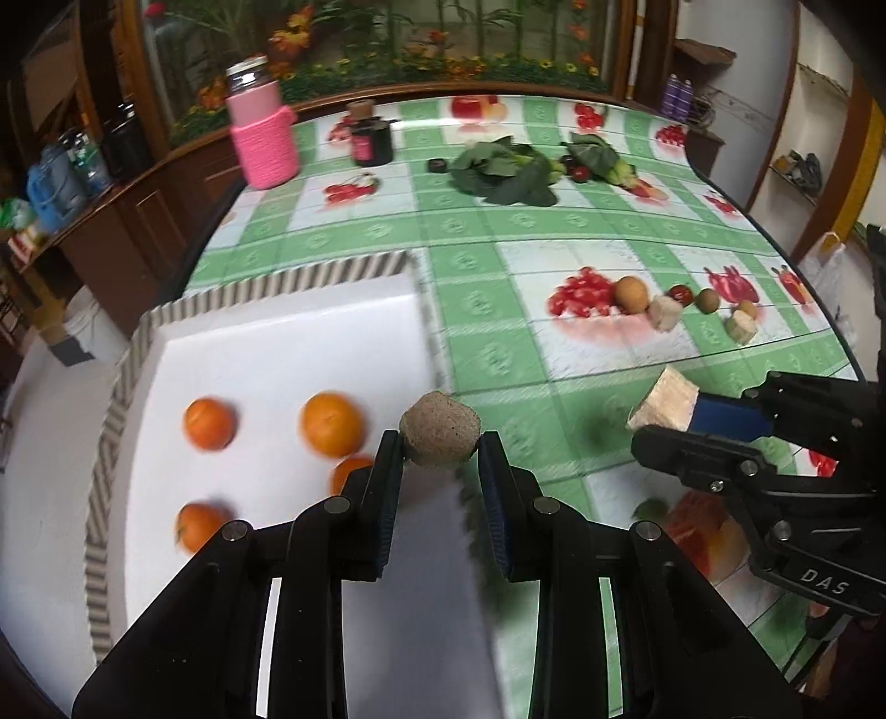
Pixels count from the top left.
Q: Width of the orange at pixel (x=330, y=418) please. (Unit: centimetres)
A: Approximately 3.1 centimetres
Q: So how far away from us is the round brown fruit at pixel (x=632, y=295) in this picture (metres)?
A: Approximately 0.217 metres
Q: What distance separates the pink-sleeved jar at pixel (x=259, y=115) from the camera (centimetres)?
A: Approximately 29.3 centimetres
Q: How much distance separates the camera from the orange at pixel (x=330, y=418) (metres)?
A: Approximately 0.154 metres
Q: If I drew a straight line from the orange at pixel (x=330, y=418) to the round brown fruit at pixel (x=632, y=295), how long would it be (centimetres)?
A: Approximately 21.5 centimetres
